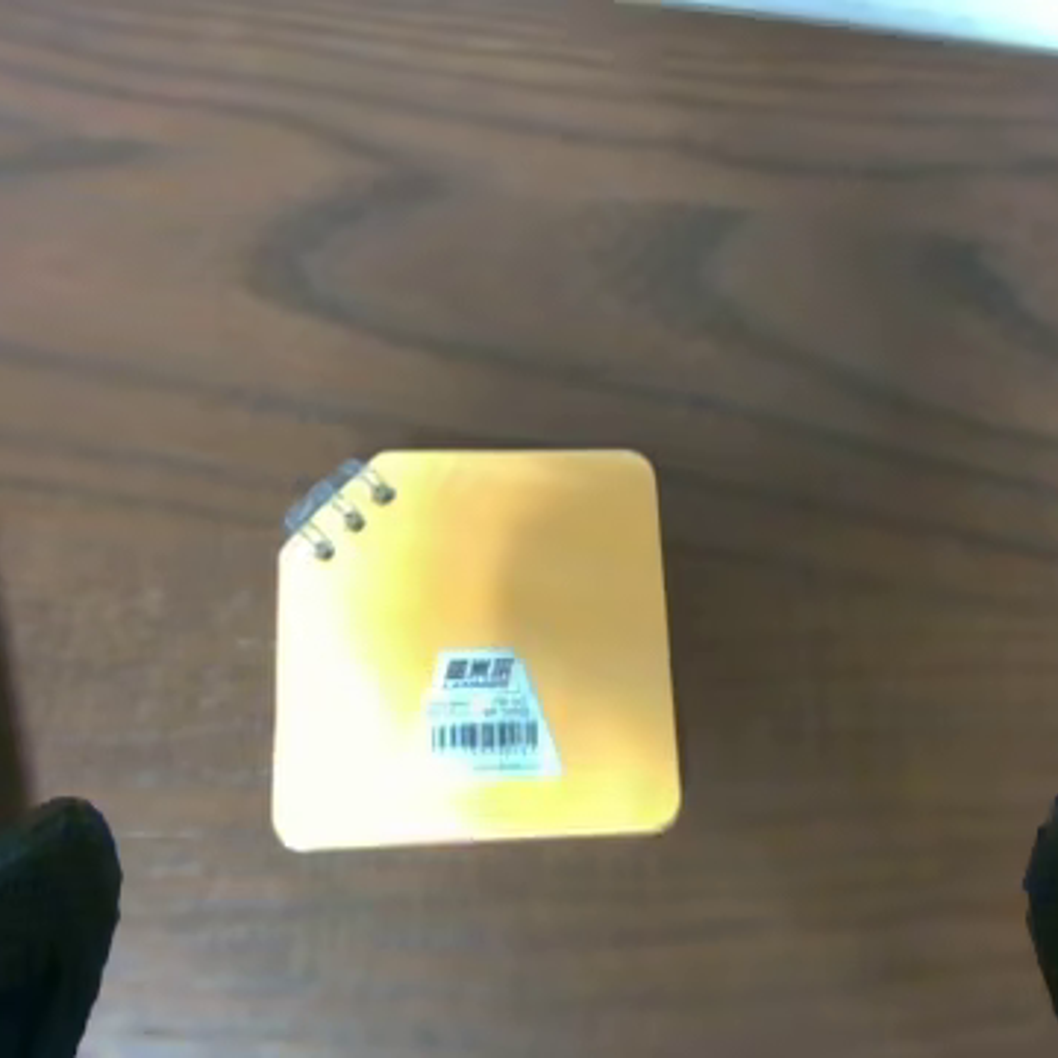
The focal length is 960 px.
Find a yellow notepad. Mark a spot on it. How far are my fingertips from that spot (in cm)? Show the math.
Where the fingertips would meet: pixel (556, 875), depth ≈ 9.5 cm
Yellow notepad: pixel (471, 656), depth ≈ 19.6 cm
Forward = object depth − fingertip depth = 19.6 − 9.5 = 10.1 cm
Right of the fingertips ≈ -1.8 cm
Down from the fingertips ≈ -0.8 cm
Distance = √(forward² + right² + down²) = √(10.1² + (-1.8)² + (-0.8)²) = 10.3 cm
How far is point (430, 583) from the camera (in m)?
0.199
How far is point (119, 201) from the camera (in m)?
0.233
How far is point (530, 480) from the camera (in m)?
0.208
